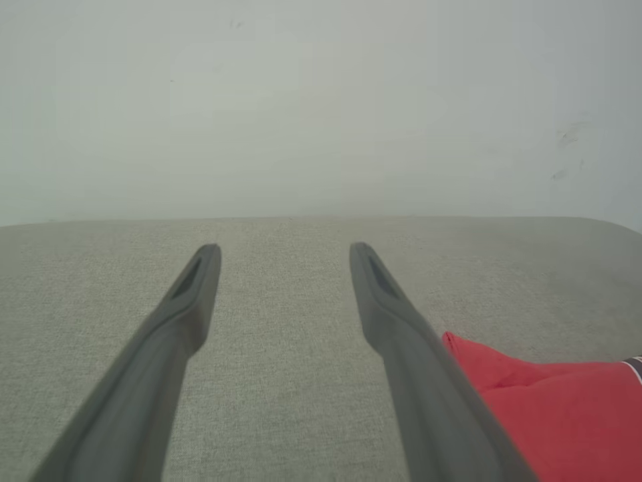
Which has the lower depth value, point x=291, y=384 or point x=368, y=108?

Point x=291, y=384.

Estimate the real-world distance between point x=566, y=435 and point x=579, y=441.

7 millimeters.

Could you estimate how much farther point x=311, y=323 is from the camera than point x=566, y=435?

75 millimeters.

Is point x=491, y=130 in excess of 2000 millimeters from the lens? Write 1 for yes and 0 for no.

0

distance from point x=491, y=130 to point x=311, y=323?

623 millimeters.

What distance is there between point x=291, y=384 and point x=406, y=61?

575 millimeters.

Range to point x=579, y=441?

208 millimeters.

